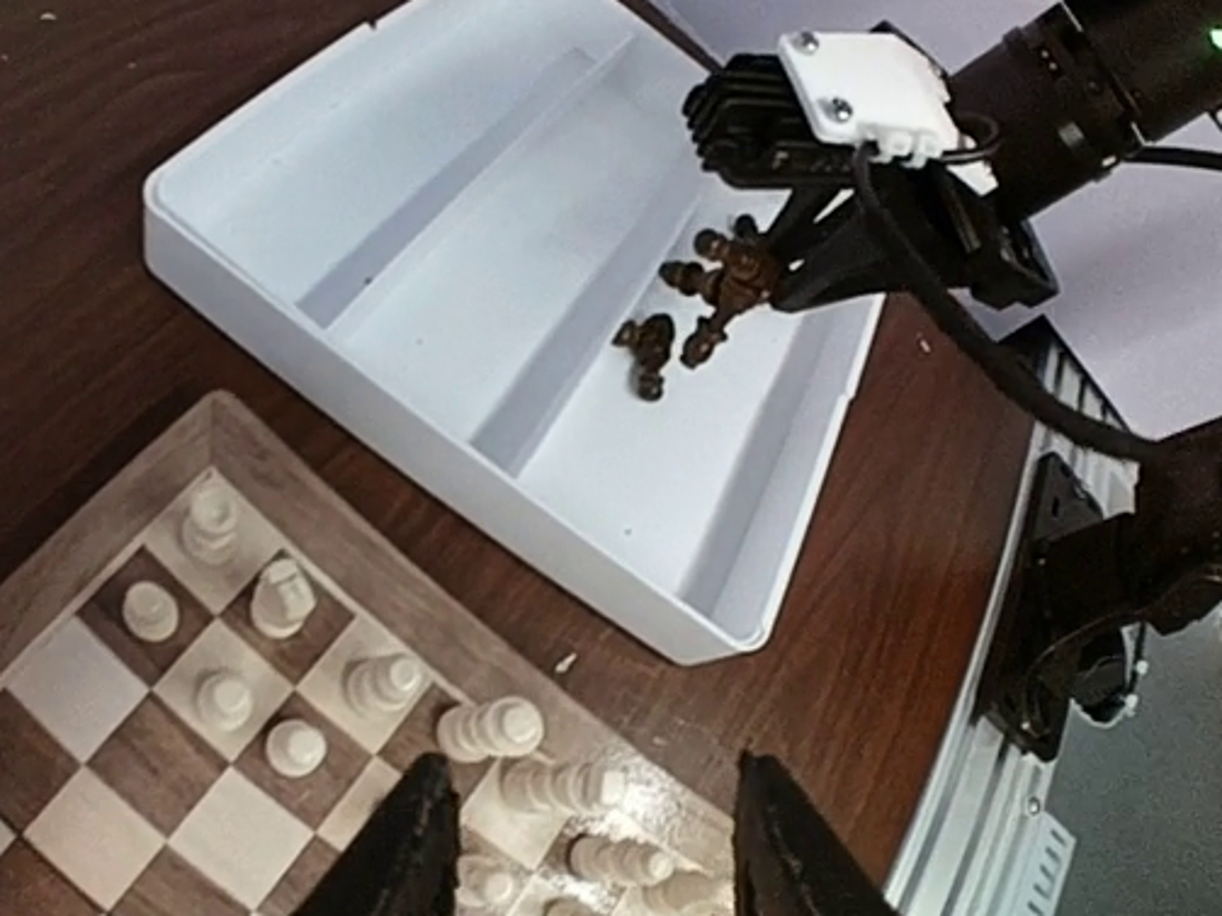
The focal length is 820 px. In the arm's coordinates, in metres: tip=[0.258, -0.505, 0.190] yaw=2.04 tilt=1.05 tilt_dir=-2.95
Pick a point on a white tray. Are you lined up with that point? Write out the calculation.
White tray: pixel (343, 198)
Going straight down, the gripper lands at: (355, 802)
Offset right in the picture ≈ -0.039 m
Offset up in the picture ≈ 0.226 m
Picture right, in the arm's axes = (cos(yaw), sin(yaw)) = (cos(2.04), sin(2.04)) = (-0.452, 0.892)
Picture up, in the arm's axes = (-sin(yaw), cos(yaw)) = (-0.892, -0.452)
Move = offset right × picture right + offset up × picture up = -0.039 × (-0.452, 0.892) + 0.226 × (-0.892, -0.452) = (-0.184, -0.137) m
New position = tip + move = (0.258, -0.505) + (-0.184, -0.137) = (0.074, -0.642) m
Distance to move = √((-0.184)² + (-0.137)²) = 0.229 m
Lined up (within 0.02 m)? 0.229 ≥ 0.02, so no
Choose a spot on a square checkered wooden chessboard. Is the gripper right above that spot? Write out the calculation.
Square checkered wooden chessboard: pixel (78, 805)
Going straight down, the gripper lands at: (355, 802)
Offset right in the picture ≈ -0.082 m
Offset up in the picture ≈ -0.014 m
Picture right, in the arm's axes = (cos(yaw), sin(yaw)) = (cos(2.04), sin(2.04)) = (-0.452, 0.892)
Picture up, in the arm's axes = (-sin(yaw), cos(yaw)) = (-0.892, -0.452)
Move = offset right × picture right + offset up × picture up = -0.082 × (-0.452, 0.892) + (-0.014) × (-0.892, -0.452) = (0.050, -0.067) m
New position = tip + move = (0.258, -0.505) + (0.050, -0.067) = (0.308, -0.572) m
Distance to move = √(0.050² + (-0.067)²) = 0.084 m
Lined up (within 0.02 m)? 0.084 ≥ 0.02, so no
